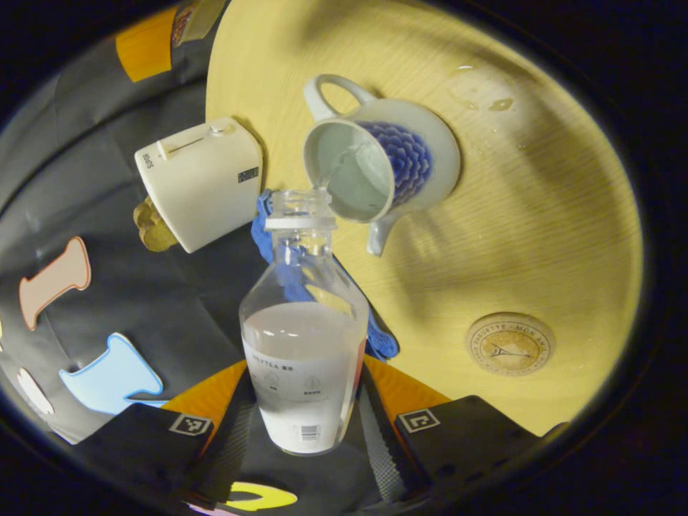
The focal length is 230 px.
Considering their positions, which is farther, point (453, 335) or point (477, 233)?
point (453, 335)

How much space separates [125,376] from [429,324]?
55.2 centimetres

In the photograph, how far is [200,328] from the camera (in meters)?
0.345

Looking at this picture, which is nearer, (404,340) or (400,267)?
(400,267)

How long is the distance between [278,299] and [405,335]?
278mm

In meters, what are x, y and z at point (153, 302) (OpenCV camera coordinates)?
(-0.350, 0.093, 0.307)

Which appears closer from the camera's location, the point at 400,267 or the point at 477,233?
the point at 477,233

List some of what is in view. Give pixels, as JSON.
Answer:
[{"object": "white-and-blue ceramic teapot", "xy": [384, 162]}, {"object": "pale wooden desk", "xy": [521, 236]}]

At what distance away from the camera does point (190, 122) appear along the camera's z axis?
1.201ft

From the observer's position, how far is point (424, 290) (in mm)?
242

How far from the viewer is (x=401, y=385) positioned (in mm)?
98

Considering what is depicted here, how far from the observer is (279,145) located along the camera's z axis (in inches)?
10.45

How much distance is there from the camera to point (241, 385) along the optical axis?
0.302ft

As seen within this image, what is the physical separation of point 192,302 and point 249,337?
359 mm

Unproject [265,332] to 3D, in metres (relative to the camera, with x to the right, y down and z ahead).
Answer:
(-0.031, 0.035, 0.084)

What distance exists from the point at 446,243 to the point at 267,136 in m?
0.277

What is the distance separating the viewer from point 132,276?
0.958 ft

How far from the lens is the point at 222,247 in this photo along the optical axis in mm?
406
